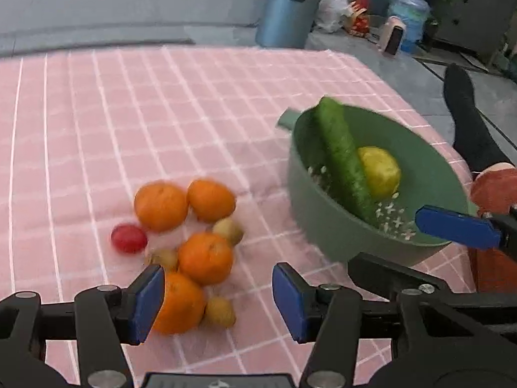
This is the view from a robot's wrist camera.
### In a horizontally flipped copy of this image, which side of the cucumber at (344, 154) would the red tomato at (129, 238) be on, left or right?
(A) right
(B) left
(A)

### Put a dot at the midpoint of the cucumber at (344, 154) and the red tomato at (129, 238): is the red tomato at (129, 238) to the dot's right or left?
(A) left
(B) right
(A)

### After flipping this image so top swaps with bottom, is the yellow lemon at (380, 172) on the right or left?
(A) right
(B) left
(A)

